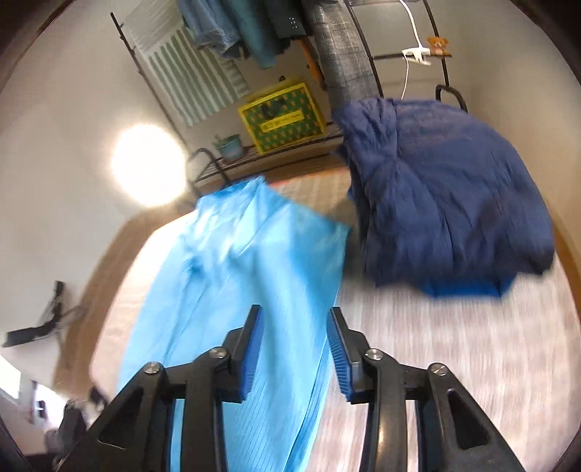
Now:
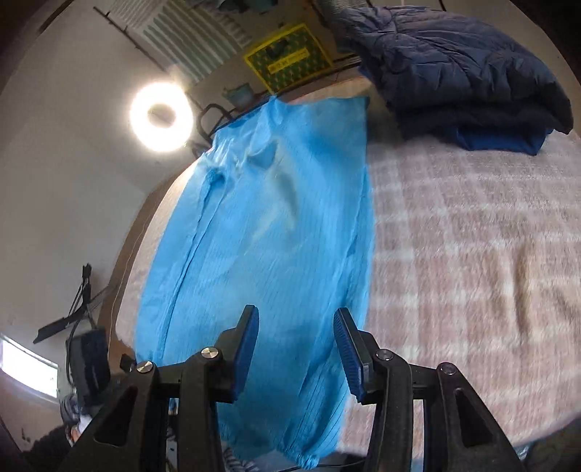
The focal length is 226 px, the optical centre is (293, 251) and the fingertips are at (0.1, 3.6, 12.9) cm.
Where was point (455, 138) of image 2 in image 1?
[423, 286]
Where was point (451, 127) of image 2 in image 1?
[423, 278]
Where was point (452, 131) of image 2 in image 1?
[423, 279]
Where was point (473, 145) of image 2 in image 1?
[438, 292]
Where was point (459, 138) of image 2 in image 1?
[427, 287]
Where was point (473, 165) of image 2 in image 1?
[432, 323]
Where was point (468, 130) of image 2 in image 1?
[439, 279]
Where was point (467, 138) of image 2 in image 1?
[435, 285]
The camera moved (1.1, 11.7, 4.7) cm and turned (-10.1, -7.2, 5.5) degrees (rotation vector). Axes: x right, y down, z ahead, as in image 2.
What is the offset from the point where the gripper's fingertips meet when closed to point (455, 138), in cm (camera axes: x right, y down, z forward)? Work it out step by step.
Same point in image 1: (423, 286)
Lens distortion: too large to triangulate
Depth by eye ≈ 17.7 cm
Right of the camera ≈ 17.9 cm
Down from the camera ≈ -12.6 cm
Offset = (right, down, depth) − fingertips = (17.9, -12.6, 17.7) − (0.1, 3.6, 12.9) = (17.8, -16.2, 4.8) cm
Between the fingers? no
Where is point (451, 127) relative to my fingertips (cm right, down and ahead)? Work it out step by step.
Same point in image 1: (423, 278)
Lens distortion: too large to triangulate
Depth by eye ≈ 17.2 cm
Right of the camera ≈ 17.3 cm
Down from the camera ≈ -13.7 cm
Offset = (right, down, depth) − fingertips = (17.3, -13.7, 17.2) − (0.1, 3.6, 12.9) = (17.2, -17.3, 4.3) cm
Between the fingers? no
